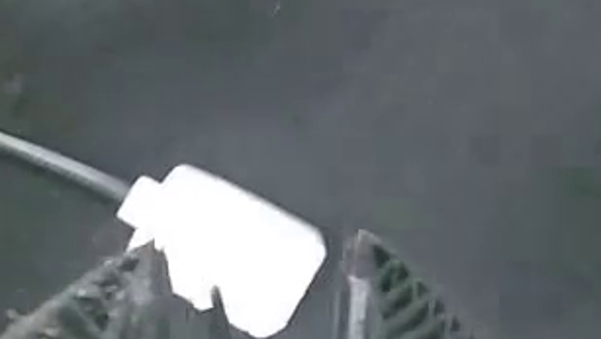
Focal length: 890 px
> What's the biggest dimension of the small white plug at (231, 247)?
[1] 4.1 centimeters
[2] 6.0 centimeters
[2] 6.0 centimeters
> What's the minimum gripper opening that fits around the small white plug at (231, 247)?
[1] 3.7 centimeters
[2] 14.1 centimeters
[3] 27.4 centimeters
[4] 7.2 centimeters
[1] 3.7 centimeters
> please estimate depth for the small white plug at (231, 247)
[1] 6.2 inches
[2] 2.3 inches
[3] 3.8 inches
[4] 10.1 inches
[4] 10.1 inches
